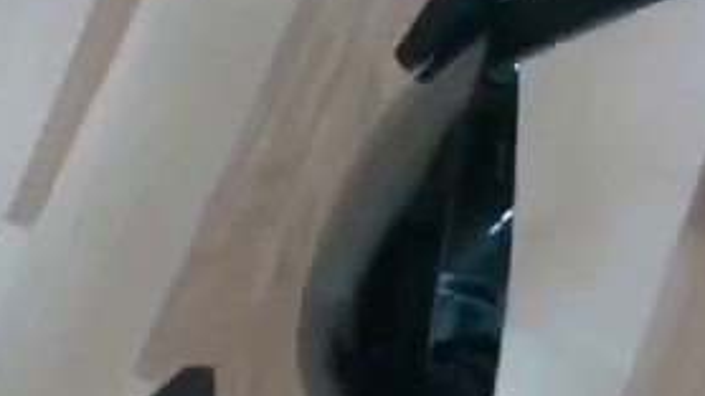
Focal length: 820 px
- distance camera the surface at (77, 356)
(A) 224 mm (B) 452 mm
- (A)
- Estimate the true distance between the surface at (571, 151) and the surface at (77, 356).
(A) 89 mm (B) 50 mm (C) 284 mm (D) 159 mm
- (D)
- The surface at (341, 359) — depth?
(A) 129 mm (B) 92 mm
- (A)
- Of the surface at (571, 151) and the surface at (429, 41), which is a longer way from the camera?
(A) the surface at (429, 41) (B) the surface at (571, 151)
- (B)
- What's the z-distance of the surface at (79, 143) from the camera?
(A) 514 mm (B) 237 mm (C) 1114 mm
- (B)
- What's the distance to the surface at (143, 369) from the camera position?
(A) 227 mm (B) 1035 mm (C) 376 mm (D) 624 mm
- (A)
